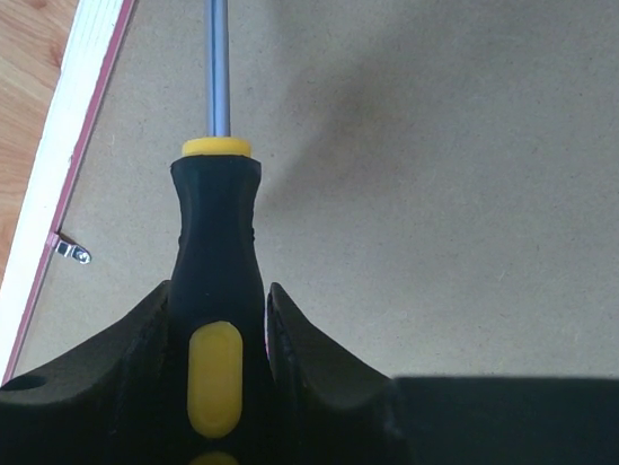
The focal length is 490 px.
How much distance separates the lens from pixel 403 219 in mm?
177

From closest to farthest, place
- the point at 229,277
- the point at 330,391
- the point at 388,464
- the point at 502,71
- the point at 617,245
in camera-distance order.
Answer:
the point at 388,464 → the point at 330,391 → the point at 229,277 → the point at 502,71 → the point at 617,245

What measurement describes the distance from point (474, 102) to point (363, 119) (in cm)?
3.3

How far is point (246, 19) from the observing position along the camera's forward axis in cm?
15.2

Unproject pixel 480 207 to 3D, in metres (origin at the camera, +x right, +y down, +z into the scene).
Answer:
(0.056, -0.009, 0.171)

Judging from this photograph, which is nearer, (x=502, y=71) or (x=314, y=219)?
(x=502, y=71)

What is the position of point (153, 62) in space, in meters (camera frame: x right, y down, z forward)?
(-0.054, -0.059, 0.162)

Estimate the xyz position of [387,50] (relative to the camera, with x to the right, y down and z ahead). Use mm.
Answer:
(23, -55, 151)

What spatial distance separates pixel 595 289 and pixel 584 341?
0.023m

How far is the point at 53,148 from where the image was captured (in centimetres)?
18.2

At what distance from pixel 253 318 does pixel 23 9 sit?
0.149 metres

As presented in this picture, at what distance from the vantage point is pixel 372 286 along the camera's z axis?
0.191 m

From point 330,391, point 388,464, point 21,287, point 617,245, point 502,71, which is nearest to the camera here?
point 388,464

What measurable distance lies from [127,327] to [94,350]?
14 mm

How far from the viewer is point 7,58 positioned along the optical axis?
0.175 meters

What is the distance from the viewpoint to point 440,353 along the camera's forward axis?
0.202 metres

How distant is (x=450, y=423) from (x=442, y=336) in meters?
0.171

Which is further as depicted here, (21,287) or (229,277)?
(21,287)

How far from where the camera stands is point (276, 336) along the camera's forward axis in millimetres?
112

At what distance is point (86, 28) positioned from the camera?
0.526 ft

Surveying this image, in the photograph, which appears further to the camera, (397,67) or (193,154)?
(397,67)

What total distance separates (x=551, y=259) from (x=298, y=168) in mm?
91

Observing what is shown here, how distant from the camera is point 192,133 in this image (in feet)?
0.565
